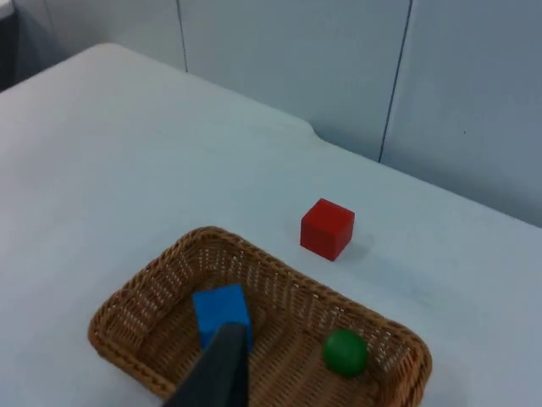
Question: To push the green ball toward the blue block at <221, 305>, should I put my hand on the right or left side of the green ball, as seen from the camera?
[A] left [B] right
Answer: B

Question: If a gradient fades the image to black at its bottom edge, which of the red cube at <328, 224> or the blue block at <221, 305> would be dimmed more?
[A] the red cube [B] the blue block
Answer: B

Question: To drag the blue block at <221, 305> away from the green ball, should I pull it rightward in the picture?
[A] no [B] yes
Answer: A

